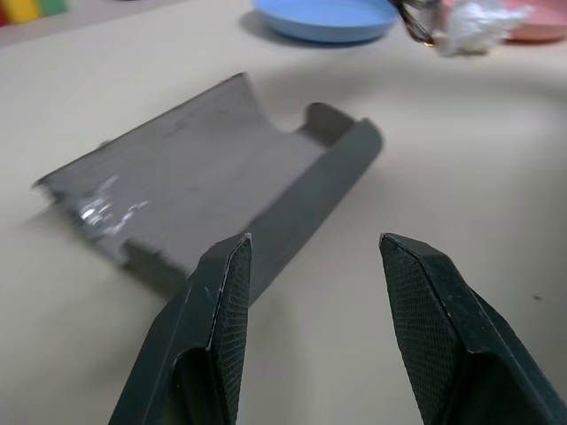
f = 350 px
(1) The point at column 265, row 317 and the point at column 402, row 259: which is further from the camera? Answer in a sentence.
Solution: The point at column 265, row 317 sits farther back.
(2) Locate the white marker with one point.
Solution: I can't see the white marker here.
